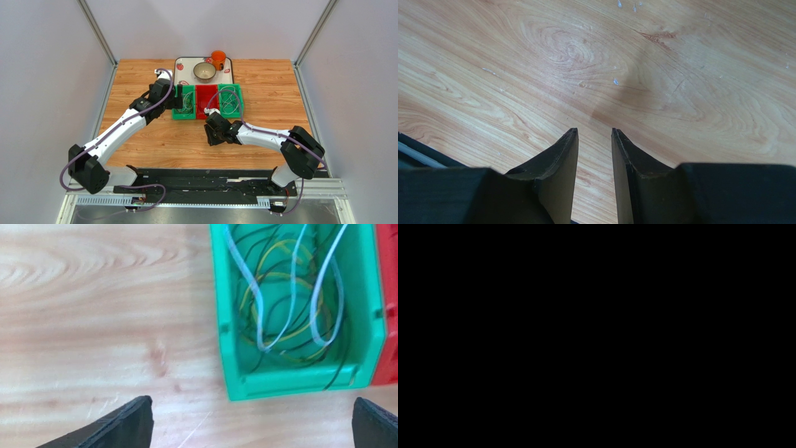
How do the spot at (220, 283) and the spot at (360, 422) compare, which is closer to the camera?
spot at (360, 422)
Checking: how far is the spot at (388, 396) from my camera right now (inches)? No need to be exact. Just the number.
13
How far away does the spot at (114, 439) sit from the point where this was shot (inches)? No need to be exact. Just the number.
4
